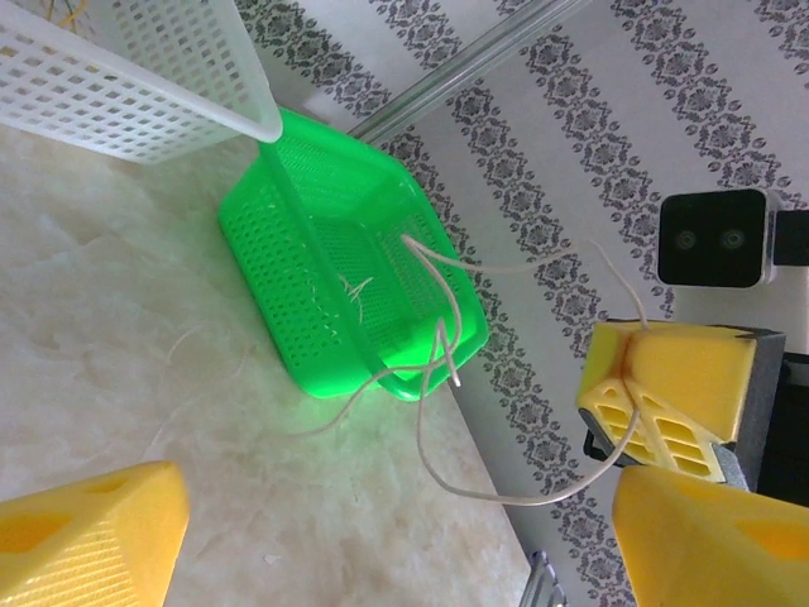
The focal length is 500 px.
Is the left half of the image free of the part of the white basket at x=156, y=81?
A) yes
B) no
B
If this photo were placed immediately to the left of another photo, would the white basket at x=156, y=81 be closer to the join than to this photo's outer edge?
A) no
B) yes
A
